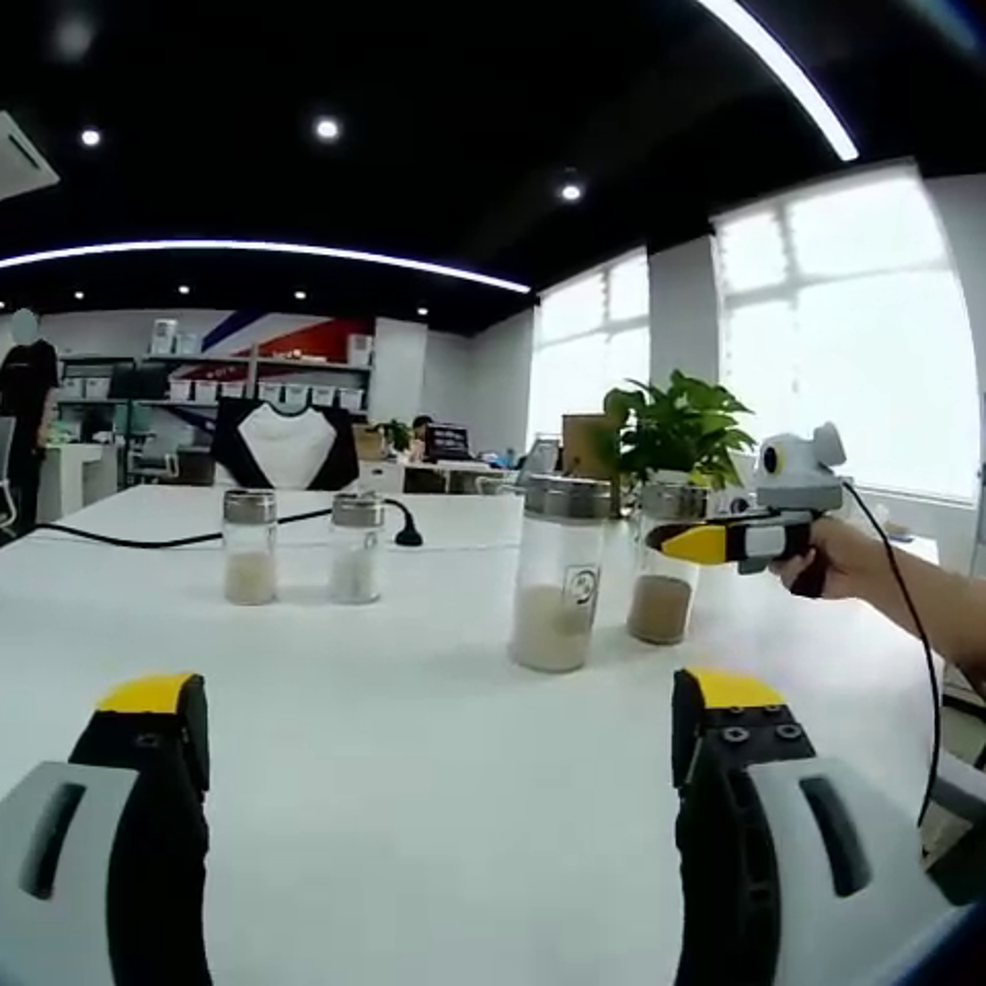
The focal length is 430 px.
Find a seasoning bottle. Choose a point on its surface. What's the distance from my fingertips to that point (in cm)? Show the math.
Where the fingertips would meet: at (435, 654), depth ≈ 12.4 cm
Seasoning bottle: at (559, 570), depth ≈ 24.3 cm
Ahead = object depth − fingertip depth = 24.3 − 12.4 = 11.9 cm
Right of the fingertips ≈ 7.0 cm
Down from the fingertips ≈ -0.3 cm
Distance = √(ahead² + right² + down²) = √(11.9² + 7.0² + (-0.3)²) = 13.8 cm
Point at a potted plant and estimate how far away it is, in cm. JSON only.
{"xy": [668, 440], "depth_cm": 81.7}
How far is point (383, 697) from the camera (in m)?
0.211
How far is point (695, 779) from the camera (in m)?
0.062
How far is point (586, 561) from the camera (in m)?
0.244
